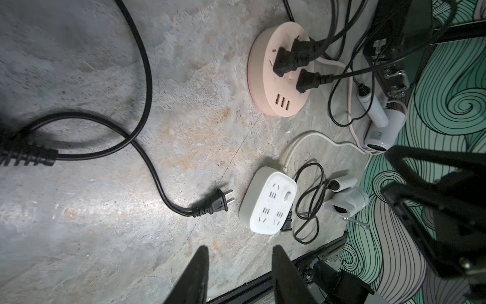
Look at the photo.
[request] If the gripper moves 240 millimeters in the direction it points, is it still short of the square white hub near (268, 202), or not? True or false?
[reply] False
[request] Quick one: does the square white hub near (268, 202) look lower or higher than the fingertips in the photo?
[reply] Higher
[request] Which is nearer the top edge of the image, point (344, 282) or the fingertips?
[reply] The fingertips
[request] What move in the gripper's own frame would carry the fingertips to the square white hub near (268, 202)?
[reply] Right: 4.5 centimeters, then down: 9.4 centimeters, then forward: 14.4 centimeters
